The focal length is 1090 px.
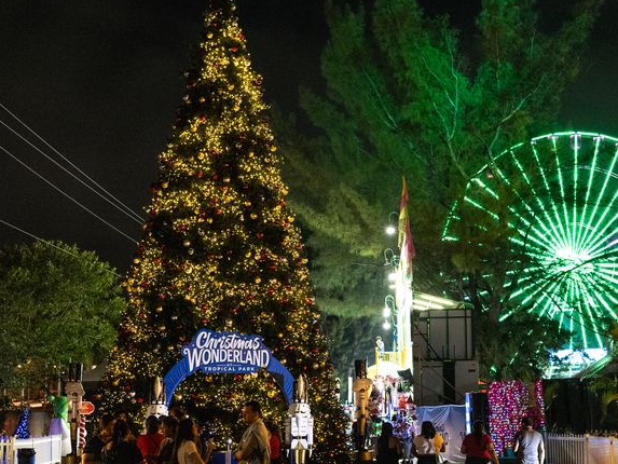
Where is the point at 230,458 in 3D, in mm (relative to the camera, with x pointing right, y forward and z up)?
(-1466, 20411, -4213)

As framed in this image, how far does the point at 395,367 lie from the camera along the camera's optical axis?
35.1 meters

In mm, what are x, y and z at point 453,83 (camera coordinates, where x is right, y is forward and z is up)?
(5416, 40785, 5561)

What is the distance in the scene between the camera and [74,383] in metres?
26.1

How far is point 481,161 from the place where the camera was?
40449 millimetres

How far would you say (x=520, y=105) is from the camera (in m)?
40.6

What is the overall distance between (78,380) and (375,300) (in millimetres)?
21900

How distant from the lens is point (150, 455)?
1423 cm

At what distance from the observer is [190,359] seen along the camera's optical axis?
20.4 metres

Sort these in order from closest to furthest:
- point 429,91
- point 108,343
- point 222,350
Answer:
point 222,350 → point 429,91 → point 108,343

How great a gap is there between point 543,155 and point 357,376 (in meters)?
17.8

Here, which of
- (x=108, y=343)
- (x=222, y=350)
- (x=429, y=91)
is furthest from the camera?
(x=108, y=343)

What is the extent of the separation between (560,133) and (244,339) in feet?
70.3

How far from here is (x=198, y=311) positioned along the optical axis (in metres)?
21.9

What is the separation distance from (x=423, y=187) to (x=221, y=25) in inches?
797

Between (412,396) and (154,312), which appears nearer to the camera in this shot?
(154,312)

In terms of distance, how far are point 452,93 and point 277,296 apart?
68.8 ft

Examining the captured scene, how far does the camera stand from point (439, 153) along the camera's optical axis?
41.2 meters

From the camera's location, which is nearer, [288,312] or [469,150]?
[288,312]

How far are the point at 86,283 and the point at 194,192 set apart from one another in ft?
81.2

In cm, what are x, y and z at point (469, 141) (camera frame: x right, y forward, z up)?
(601, 4064, 337)

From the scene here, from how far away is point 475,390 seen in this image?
1452 inches

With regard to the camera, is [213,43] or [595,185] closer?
[213,43]
